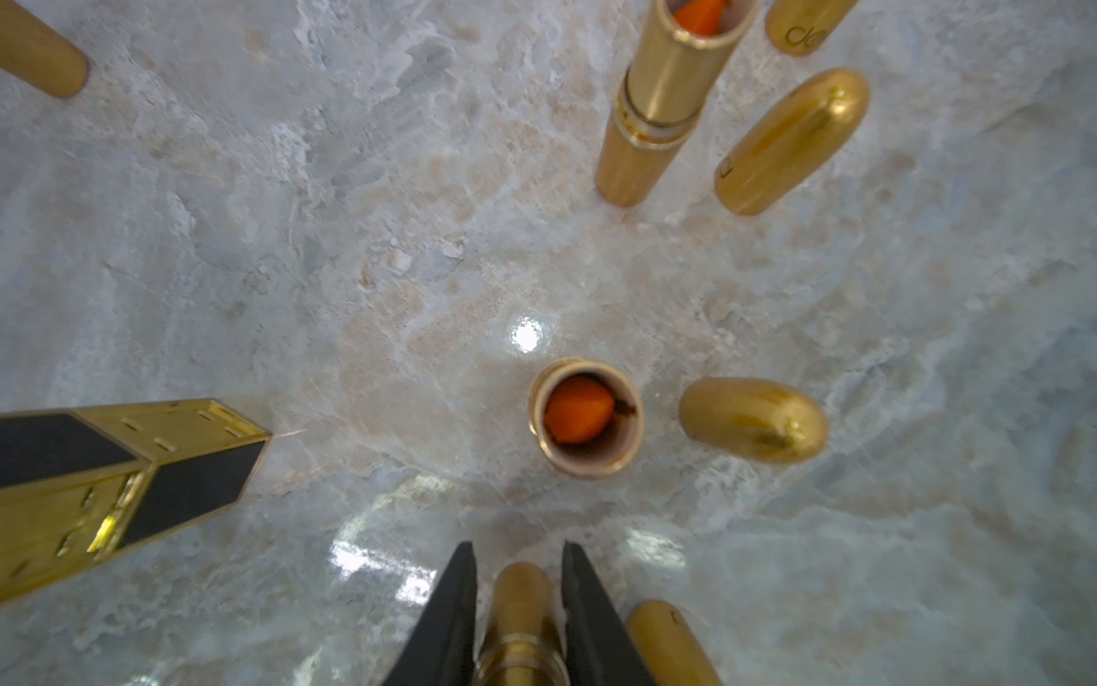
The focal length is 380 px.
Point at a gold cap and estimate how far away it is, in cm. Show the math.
Pixel: (809, 124)
Edges: (768, 111), (817, 167)
Size in the image = sqrt((817 - 768)^2 + (167 - 111)^2) = 74 px
Real size: about 1.8 cm
Depth = focal length * real size / size in the image = 380 * 1.8 / 74 = 9.2 cm
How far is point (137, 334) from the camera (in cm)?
12.1
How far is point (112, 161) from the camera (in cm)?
12.6
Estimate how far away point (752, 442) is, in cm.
8.5
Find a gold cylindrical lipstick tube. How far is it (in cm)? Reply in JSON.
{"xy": [672, 75], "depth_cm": 7.0}
